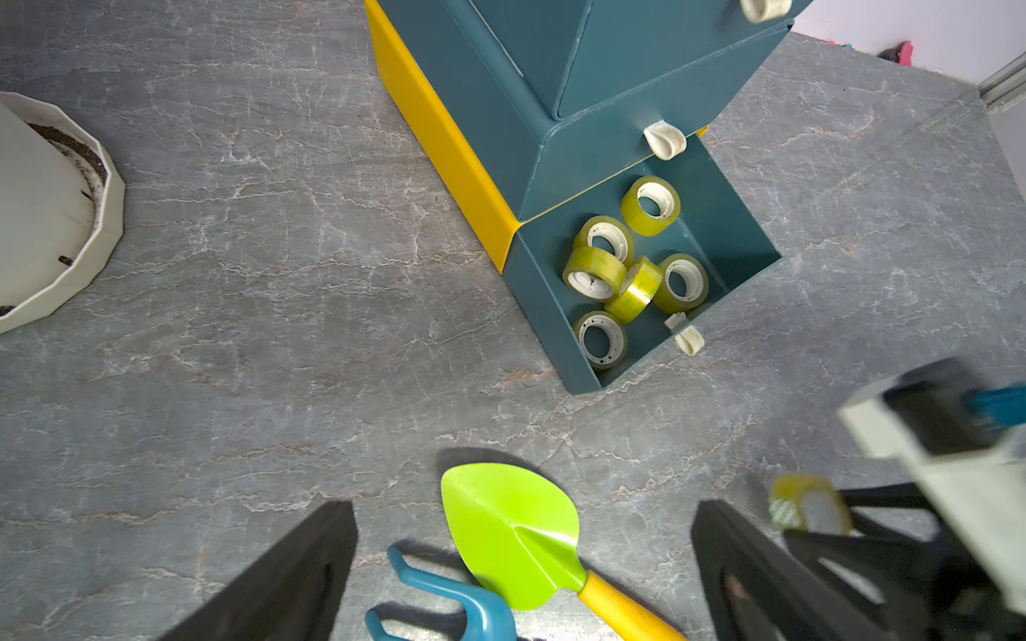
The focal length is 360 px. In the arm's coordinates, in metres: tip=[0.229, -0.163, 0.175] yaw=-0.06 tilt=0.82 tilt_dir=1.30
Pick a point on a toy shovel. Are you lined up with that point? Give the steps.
Toy shovel: pixel (499, 554)
Where the gripper would land if lowered vertically: (467, 476)
Offset right in the picture ≈ 0.024 m
Offset up in the picture ≈ -0.045 m
Picture right, in the arm's axes = (cos(yaw), sin(yaw)) = (cos(-0.06), sin(-0.06)) = (0.998, -0.060)
Picture up, in the arm's axes = (-sin(yaw), cos(yaw)) = (0.060, 0.998)
Move = offset right × picture right + offset up × picture up = 0.024 × (0.998, -0.060) + (-0.045) × (0.060, 0.998) = (0.021, -0.046) m
Goal = tip + move = (0.229, -0.163) + (0.021, -0.046) = (0.250, -0.209) m
Length of the move = √(0.021² + (-0.046)²) = 0.051 m
Lined up (within 0.02 m)? 0.051 ≥ 0.02, so no
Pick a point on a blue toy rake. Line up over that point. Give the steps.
Blue toy rake: pixel (490, 617)
Where the gripper would land if lowered vertically: (467, 476)
Offset right in the picture ≈ 0.016 m
Offset up in the picture ≈ -0.071 m
Picture right, in the arm's axes = (cos(yaw), sin(yaw)) = (cos(-0.06), sin(-0.06)) = (0.998, -0.060)
Picture up, in the arm's axes = (-sin(yaw), cos(yaw)) = (0.060, 0.998)
Move = offset right × picture right + offset up × picture up = 0.016 × (0.998, -0.060) + (-0.071) × (0.060, 0.998) = (0.012, -0.072) m
Goal = tip + move = (0.229, -0.163) + (0.012, -0.072) = (0.241, -0.235) m
Length of the move = √(0.012² + (-0.072)²) = 0.073 m
Already lined up (within 0.02 m)? 0.073 ≥ 0.02, so no
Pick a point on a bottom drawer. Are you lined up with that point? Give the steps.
Bottom drawer: pixel (739, 233)
Where the gripper would land if lowered vertically: (467, 476)
Offset right in the picture ≈ 0.212 m
Offset up in the picture ≈ 0.173 m
Picture right, in the arm's axes = (cos(yaw), sin(yaw)) = (cos(-0.06), sin(-0.06)) = (0.998, -0.060)
Picture up, in the arm's axes = (-sin(yaw), cos(yaw)) = (0.060, 0.998)
Move = offset right × picture right + offset up × picture up = 0.212 × (0.998, -0.060) + 0.173 × (0.060, 0.998) = (0.222, 0.160) m
Goal = tip + move = (0.229, -0.163) + (0.222, 0.160) = (0.451, -0.003) m
Length of the move = √(0.222² + 0.160²) = 0.274 m
Lined up (within 0.02 m)? 0.274 ≥ 0.02, so no
